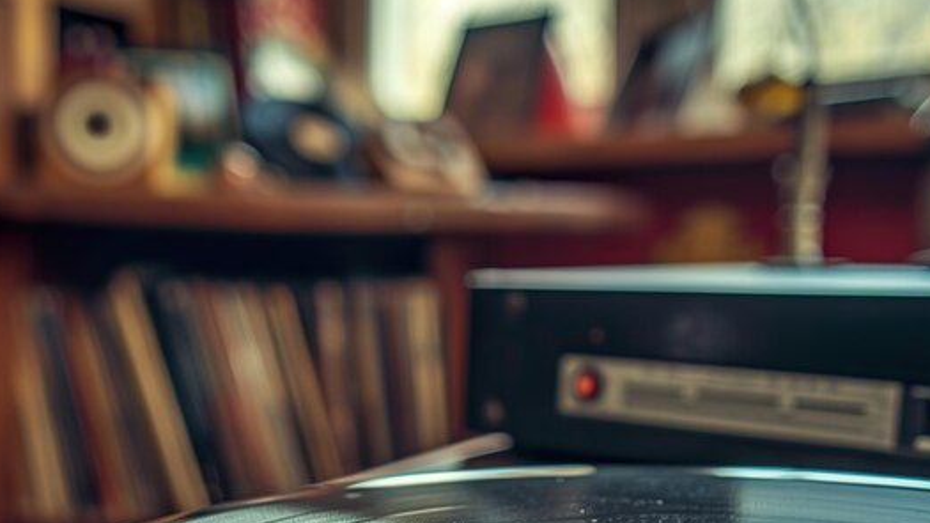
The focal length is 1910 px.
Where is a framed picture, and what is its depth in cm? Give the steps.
Pixel: (498, 77)
Edge pixels: (473, 135), (521, 20)
Apparent size = √((521 - 473)² + (135 - 20)²) = 125 px
Physical size ≈ 18.5 cm
Depth = focal length · physical size / apparent size = 1910 · 18.5 / 125 = 282.7 cm
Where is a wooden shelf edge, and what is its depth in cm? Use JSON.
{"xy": [321, 210], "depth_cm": 224.3}
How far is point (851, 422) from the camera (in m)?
1.426
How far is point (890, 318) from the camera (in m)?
1.413
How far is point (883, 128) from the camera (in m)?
2.404
